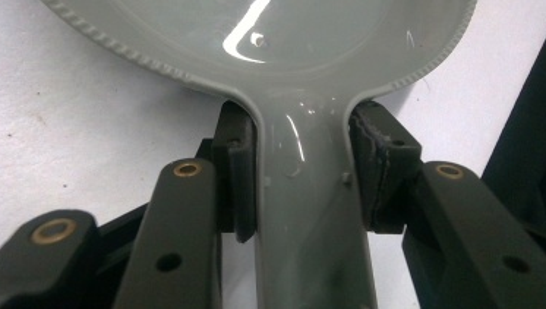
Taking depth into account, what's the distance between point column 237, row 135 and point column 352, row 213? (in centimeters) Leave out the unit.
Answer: 3.8
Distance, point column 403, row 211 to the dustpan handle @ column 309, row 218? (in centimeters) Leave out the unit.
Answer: 2.5
